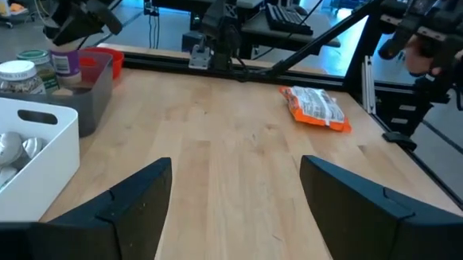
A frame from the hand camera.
Question: If an object sitting exactly at the photo's centre swapped places with the spice jar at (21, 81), which way would that object move, right or left?
Answer: left

Question: Between the spice jar and the image centre, which has the smaller pixel x-coordinate, the centre or the object?
Answer: the object

